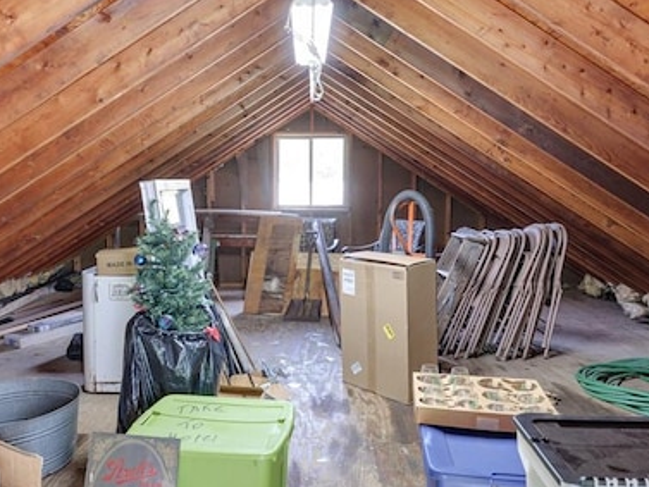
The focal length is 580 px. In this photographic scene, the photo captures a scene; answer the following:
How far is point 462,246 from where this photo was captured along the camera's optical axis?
16.2 feet

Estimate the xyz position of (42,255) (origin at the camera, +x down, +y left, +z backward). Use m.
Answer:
(0.11, 2.83, -5.73)

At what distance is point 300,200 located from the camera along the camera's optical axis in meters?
8.09

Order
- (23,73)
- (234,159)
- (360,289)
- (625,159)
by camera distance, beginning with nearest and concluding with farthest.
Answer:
(23,73) < (625,159) < (360,289) < (234,159)

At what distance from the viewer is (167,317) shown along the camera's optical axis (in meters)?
2.88

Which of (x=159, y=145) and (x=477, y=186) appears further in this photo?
(x=477, y=186)

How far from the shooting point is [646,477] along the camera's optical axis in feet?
4.39

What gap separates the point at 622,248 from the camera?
190 inches

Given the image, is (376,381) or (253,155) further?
(253,155)

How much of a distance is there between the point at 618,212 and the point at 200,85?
2.69 m

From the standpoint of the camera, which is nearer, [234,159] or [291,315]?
[291,315]

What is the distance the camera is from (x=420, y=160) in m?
6.99

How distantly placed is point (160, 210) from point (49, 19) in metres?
1.65

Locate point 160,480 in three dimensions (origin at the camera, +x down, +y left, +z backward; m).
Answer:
(0.76, 0.53, -1.92)

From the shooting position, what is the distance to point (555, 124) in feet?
9.34

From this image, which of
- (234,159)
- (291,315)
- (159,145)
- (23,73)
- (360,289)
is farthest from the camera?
(234,159)

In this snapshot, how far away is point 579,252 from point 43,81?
5768 millimetres

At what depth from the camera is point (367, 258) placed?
3.75 m

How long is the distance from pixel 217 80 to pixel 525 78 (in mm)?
1892

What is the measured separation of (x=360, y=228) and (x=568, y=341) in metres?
3.53

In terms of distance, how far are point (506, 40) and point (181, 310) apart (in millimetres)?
1976

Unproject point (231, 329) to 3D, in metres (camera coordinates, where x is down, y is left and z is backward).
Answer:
(0.55, 0.61, -3.82)

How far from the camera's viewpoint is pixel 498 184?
5.43 m
